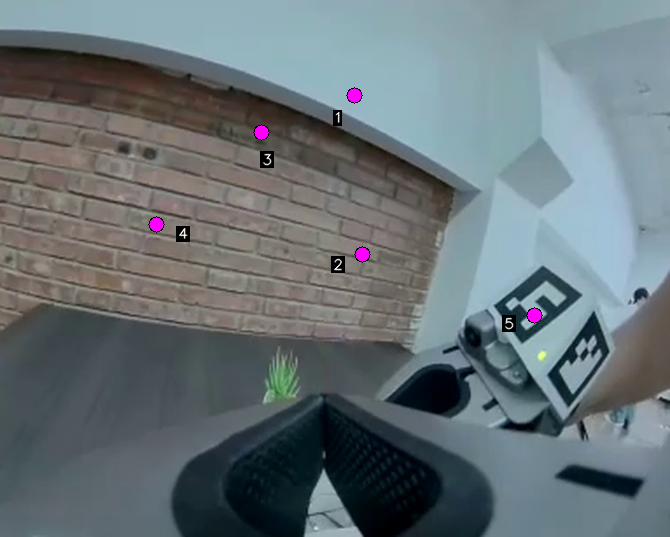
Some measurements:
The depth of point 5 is 159 mm.
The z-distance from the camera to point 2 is 897 mm.
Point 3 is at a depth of 675 mm.
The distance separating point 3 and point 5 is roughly 747 mm.
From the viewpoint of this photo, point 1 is 631 mm away.
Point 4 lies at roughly 602 mm from the camera.
